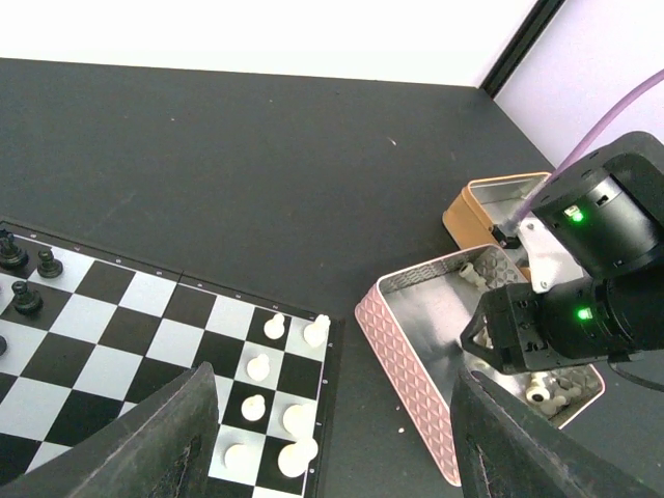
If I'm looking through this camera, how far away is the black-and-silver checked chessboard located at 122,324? 28.9 cm
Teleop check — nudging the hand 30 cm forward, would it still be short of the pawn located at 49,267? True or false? false
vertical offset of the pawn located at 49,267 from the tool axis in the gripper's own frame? 6.4 cm down
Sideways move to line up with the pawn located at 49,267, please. 20.7 cm left
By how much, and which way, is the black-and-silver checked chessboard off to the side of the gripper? 15.4 cm left
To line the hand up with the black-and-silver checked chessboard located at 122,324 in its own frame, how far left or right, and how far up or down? 15.4 cm left; 10.0 cm down
